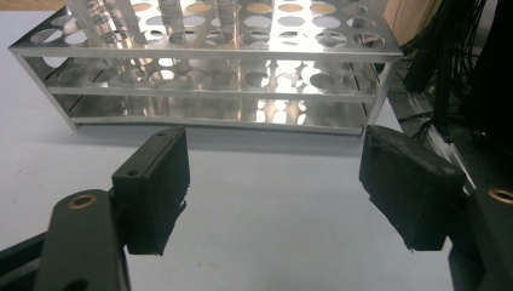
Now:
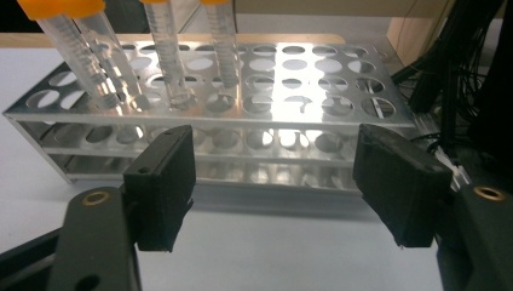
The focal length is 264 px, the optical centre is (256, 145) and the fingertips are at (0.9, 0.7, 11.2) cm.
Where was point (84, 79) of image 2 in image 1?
[86, 19]
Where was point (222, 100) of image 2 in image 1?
[220, 37]
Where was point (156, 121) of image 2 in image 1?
[156, 53]
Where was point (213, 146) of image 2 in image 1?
[212, 83]
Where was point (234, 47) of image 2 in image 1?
out of view
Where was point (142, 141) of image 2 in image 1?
[142, 81]
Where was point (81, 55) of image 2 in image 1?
out of view
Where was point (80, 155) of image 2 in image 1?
[84, 95]
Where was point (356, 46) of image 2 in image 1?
[356, 4]
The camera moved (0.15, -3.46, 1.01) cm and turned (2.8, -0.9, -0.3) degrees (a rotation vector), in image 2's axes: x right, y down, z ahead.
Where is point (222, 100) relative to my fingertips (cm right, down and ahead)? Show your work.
In image 1: (220, 37)
Lens distortion: small
Without the rotation = (220, 37) rotated by (-2.8, 0.9, 0.3) degrees = (225, 52)
Shift in y = 52 - 100 = -48 px
Pixels from centre = 52 - 145 = -93 px
Depth = (focal length * move down - pixels from centre * move ahead) / shift = (264 * (-3.46) - (-93) * 1.01) / (-48) = (-913.44 - (-93.93)) / (-48) = -819.51 / (-48) = 17.1 cm
Right of the camera = (x - centre x) * depth / focal length = (222 - 256) * 17.1 / 264 = -2.2 cm
Down from the camera = (y - centre y) * depth / focal length = (100 - 145) * 17.1 / 264 = -2.9 cm
From the fingertips = (right, down, depth) - fingertips = (-2.2, -2.9, 17.1) - (0.9, 0.7, 11.2) = (-3.1, -3.6, 5.9) cm
Would closing now pinch that exact spot? no
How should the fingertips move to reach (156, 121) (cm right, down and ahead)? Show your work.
In image 1: (156, 53)
Lens distortion: small
Without the rotation = (156, 53) rotated by (-2.8, 0.9, 0.3) degrees = (163, 67)
Shift in y = 67 - 121 = -54 px
Pixels from centre = 67 - 145 = -78 px
Depth = (focal length * move down - pixels from centre * move ahead) / shift = (264 * (-3.46) - (-78) * 1.01) / (-54) = (-913.44 - (-78.78)) / (-54) = -834.66 / (-54) = 15.5 cm
Right of the camera = (x - centre x) * depth / focal length = (156 - 256) * 15.5 / 264 = -5.9 cm
Down from the camera = (y - centre y) * depth / focal length = (121 - 145) * 15.5 / 264 = -1.4 cm
From the fingertips = (right, down, depth) - fingertips = (-5.9, -1.4, 15.5) - (0.9, 0.7, 11.2) = (-6.8, -2.1, 4.3) cm
Would closing now pinch that exact spot? no
